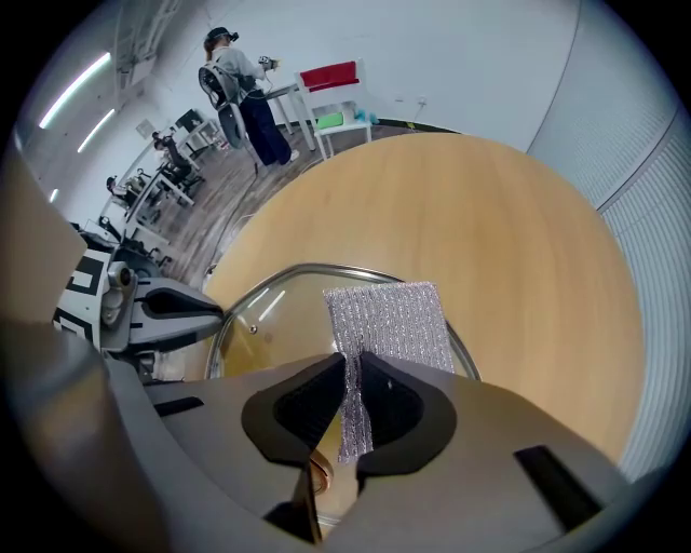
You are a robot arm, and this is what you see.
Is the spot at (x=306, y=356) or is the spot at (x=262, y=215) the farther one from the camera? Tell me briefly. -> It's the spot at (x=262, y=215).
Give me the range from the camera to the spot at (x=416, y=294). A rough figure will do. Tell me briefly. -> That's 125 millimetres.
Which is at less depth: the spot at (x=455, y=346) or the spot at (x=460, y=199)? Tell me briefly. -> The spot at (x=455, y=346).
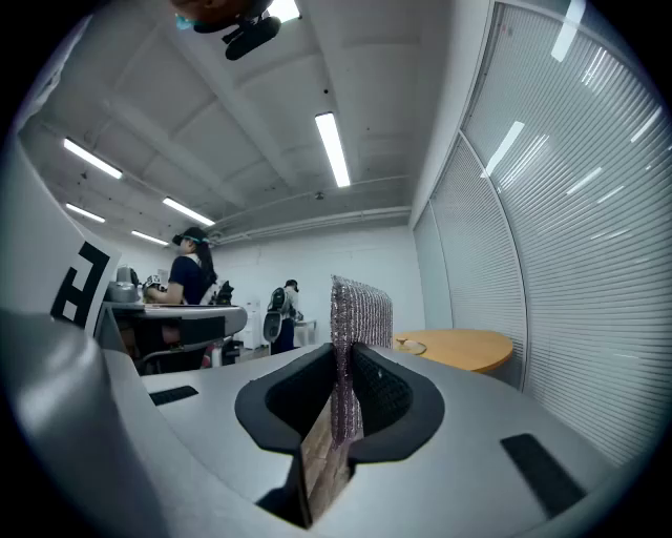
Is the spot at (x=255, y=170) or is the spot at (x=299, y=144) the farther one from the camera? Tell me briefly. -> It's the spot at (x=255, y=170).
Give me the range from the camera to the spot at (x=413, y=204). A rough figure will do. Tell me briefly. -> That's 2705 millimetres.
Which is at less depth: the spot at (x=457, y=342) or the spot at (x=290, y=204)? Tell me briefly. -> The spot at (x=457, y=342).
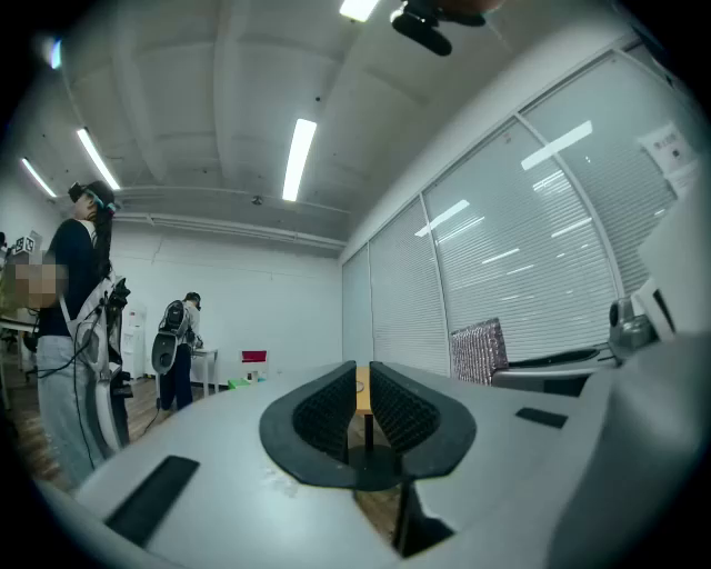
Is the spot at (x=231, y=362) or is the spot at (x=310, y=398) the farther one from the camera? Tell me briefly. -> It's the spot at (x=231, y=362).
Give me the range from the camera to the spot at (x=399, y=372). A rough figure will do. Tell me briefly. -> That's 89 millimetres.
Which is at less depth: the spot at (x=414, y=138) or the spot at (x=209, y=292)? Tell me briefly. -> The spot at (x=414, y=138).
